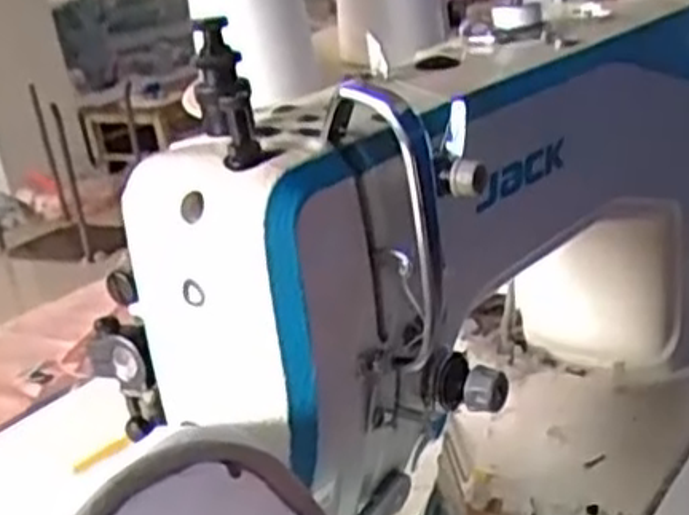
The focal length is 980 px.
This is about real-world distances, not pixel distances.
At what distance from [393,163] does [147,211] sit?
3.35 inches

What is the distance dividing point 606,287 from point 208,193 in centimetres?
33.3

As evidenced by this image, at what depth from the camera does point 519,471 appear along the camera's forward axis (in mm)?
530

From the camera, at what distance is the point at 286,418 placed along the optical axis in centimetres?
33.6

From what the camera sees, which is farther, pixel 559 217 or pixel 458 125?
pixel 559 217

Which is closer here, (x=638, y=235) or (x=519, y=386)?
(x=638, y=235)

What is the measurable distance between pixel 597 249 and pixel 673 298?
0.061m

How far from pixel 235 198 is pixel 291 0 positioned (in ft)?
1.447

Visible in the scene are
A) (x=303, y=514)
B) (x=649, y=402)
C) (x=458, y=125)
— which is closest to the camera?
(x=303, y=514)

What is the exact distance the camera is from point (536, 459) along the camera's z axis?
1.774ft

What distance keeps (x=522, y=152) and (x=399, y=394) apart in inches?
4.65

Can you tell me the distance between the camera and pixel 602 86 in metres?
0.472

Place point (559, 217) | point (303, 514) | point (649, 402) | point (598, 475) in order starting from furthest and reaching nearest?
point (649, 402)
point (598, 475)
point (559, 217)
point (303, 514)

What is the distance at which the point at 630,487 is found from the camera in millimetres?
498

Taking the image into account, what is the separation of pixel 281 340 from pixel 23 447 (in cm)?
37.4

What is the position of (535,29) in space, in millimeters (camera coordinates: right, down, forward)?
(93, -112, 472)

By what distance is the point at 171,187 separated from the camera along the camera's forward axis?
1.106ft

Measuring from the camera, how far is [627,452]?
53.2cm

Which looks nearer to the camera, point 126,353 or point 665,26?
point 126,353

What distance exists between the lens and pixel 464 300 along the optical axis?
38.9 centimetres

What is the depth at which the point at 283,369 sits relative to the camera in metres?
0.329

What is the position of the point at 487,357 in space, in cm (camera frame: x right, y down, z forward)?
(9.8, 6.9, 66.3)

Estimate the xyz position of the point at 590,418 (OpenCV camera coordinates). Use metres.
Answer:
(0.146, 0.096, 0.568)
